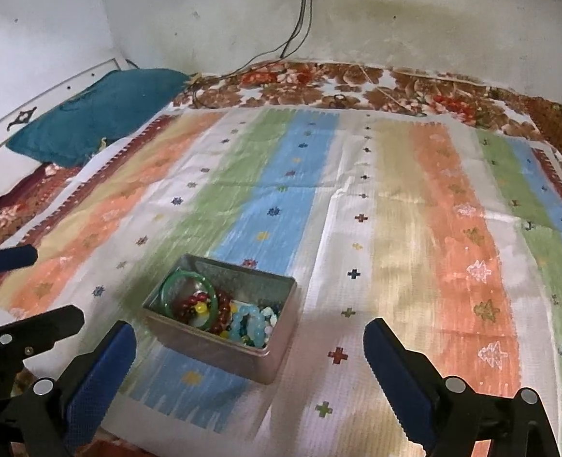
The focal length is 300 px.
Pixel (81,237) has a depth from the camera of 47.1 centimetres.
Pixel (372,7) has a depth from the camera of 78.2 centimetres.
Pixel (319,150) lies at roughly 62.2 centimetres from the camera.
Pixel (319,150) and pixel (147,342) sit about 49.8 centimetres from each other.
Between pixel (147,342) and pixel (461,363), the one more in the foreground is pixel (461,363).
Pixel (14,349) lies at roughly 8.2 centimetres from the camera.
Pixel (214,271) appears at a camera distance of 33.3 centimetres.
